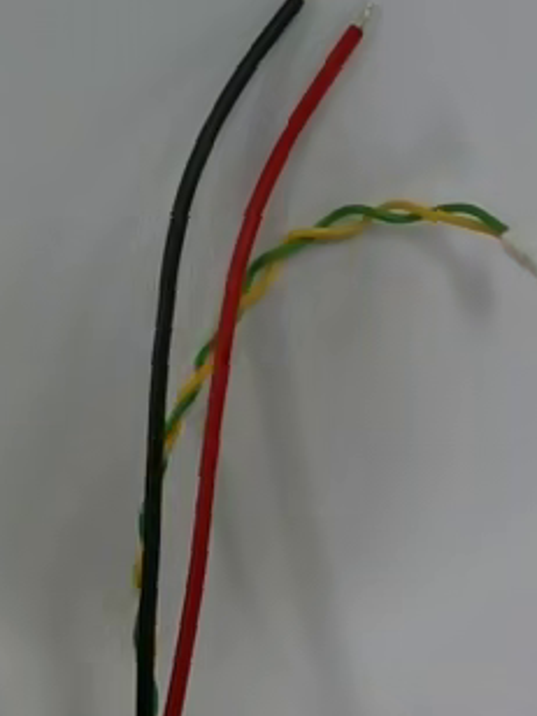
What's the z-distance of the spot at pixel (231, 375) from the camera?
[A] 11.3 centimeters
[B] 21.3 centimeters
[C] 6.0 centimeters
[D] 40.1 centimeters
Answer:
[A]
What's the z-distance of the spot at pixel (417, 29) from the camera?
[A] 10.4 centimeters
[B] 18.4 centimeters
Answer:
[A]
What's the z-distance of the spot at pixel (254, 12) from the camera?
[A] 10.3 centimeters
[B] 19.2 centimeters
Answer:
[A]
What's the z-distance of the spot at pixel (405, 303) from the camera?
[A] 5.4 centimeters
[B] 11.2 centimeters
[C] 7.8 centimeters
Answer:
[B]
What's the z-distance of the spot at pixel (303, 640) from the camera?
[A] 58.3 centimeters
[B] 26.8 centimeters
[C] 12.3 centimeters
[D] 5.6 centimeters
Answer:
[C]
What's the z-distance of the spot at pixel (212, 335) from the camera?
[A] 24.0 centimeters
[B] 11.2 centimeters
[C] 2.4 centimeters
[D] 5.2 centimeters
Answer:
[B]
